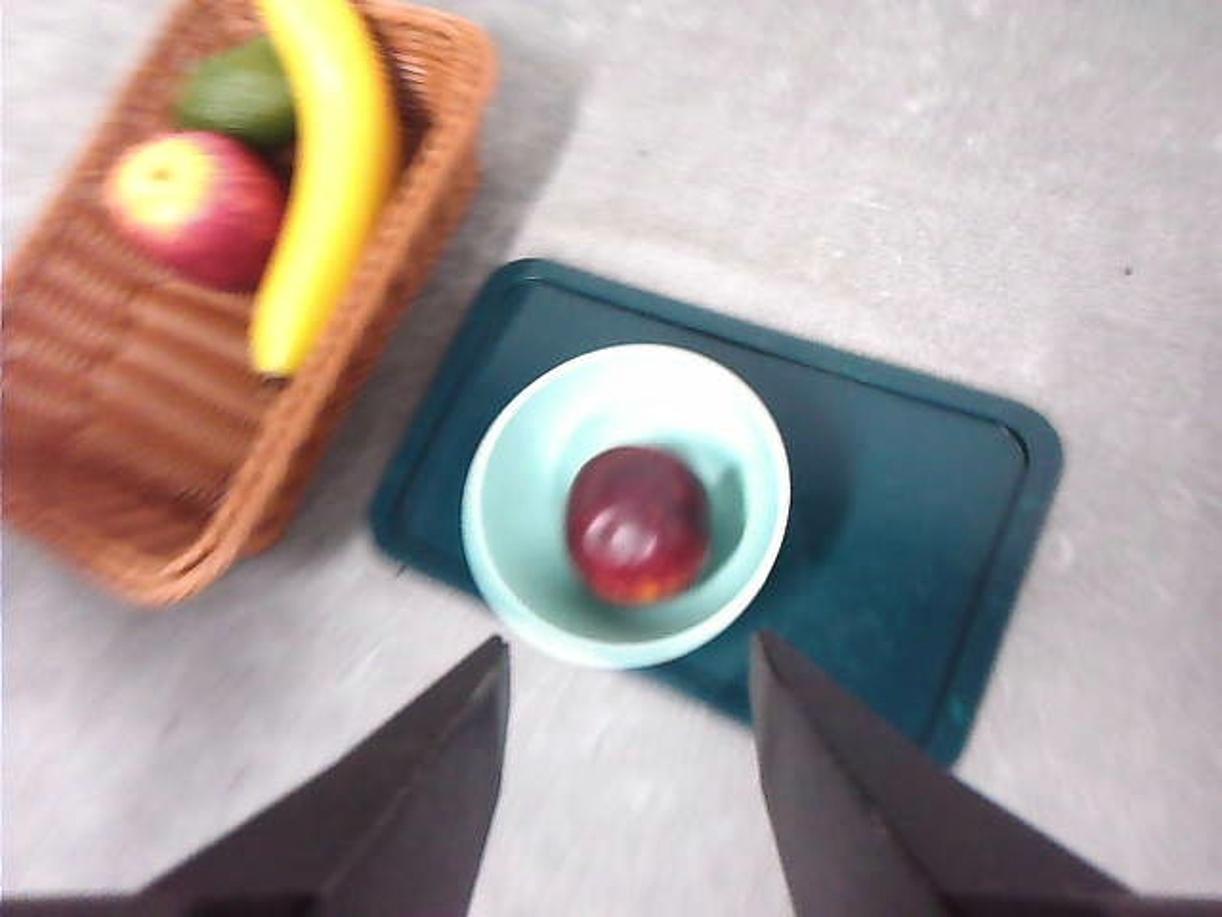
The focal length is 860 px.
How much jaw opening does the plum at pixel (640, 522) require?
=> Something like 5.3 centimetres.
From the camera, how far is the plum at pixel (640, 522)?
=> Maybe 30.5 centimetres.
